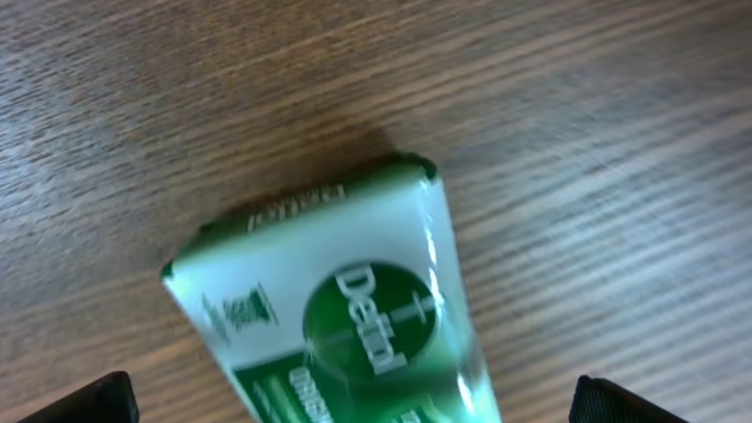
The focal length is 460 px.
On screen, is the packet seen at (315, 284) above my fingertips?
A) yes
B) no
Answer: A) yes
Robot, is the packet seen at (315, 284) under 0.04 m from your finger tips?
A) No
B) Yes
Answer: B) Yes
